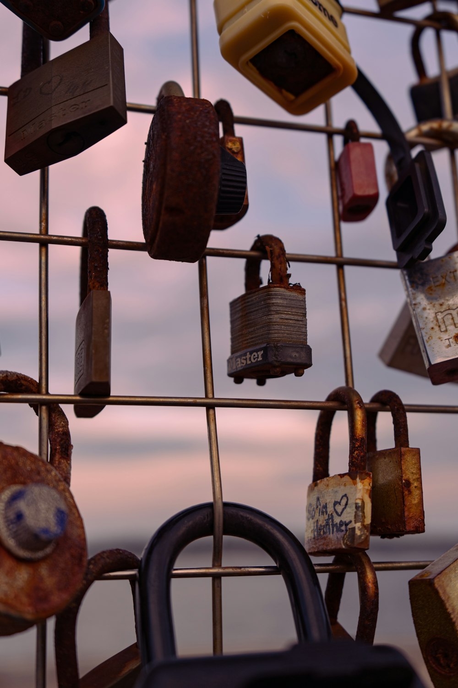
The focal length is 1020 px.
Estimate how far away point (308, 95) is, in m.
0.464
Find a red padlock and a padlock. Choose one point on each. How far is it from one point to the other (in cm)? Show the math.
Red padlock: pixel (356, 177), depth ≈ 49.5 cm
Padlock: pixel (94, 317), depth ≈ 38.6 cm
Gap across the image ≈ 13.3 cm
Depth gap = 49.5 - 38.6 = 10.9 cm
Straight-line distance = √(gap across the image² + depth gap²) = √(13.3² + 10.9²) = 17.2 cm
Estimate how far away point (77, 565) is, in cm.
35.1
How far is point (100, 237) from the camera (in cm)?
41.3
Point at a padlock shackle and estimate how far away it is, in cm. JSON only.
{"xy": [236, 527], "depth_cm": 40.1}
